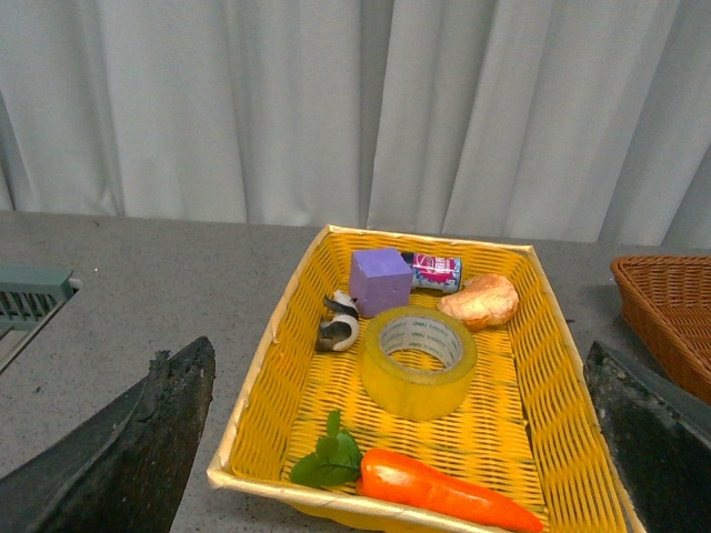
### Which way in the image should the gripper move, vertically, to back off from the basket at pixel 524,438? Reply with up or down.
Up

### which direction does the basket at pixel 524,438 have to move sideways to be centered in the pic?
Left

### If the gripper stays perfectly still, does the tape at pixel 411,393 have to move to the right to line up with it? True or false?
False

